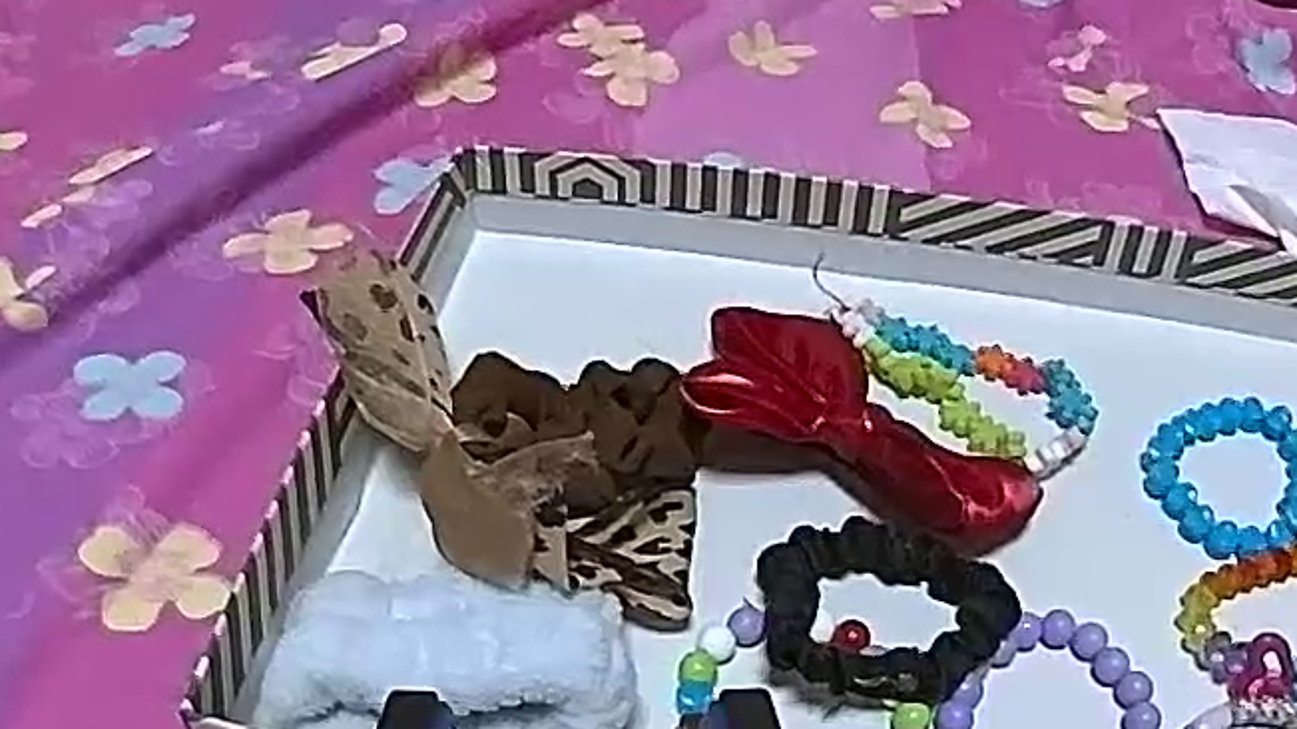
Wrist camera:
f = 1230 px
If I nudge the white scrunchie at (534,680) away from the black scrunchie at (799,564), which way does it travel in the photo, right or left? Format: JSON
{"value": "left"}
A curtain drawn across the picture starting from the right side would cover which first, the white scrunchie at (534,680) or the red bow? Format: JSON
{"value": "the red bow"}
